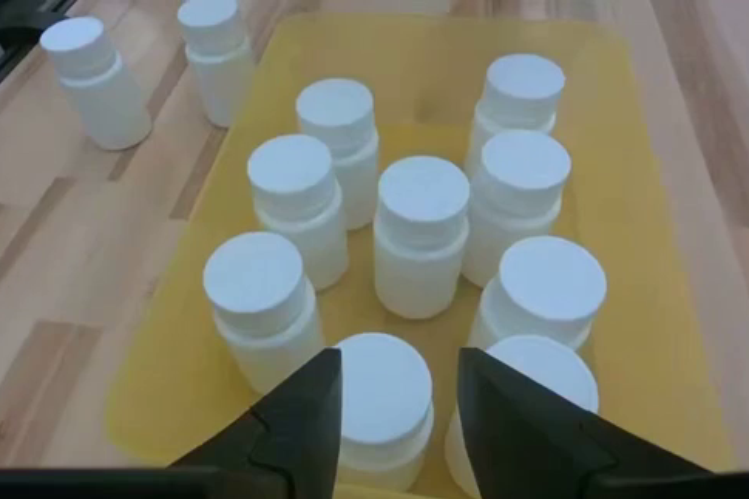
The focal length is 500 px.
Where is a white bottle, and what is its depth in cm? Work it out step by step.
Position in the image: (94, 76)
Opposite edges: (69, 98), (125, 67)
Size in pixels = √((125 − 69)² + (98 − 67)²) = 64 px
Actual size ≈ 3.8 cm
Distance = focal length × actual size / size in pixels = 500 × 3.8 / 64 = 29.7 cm
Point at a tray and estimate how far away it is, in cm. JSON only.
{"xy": [420, 56], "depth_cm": 29.2}
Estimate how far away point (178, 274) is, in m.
0.191
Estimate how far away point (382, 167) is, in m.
0.306
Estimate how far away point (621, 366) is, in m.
0.208
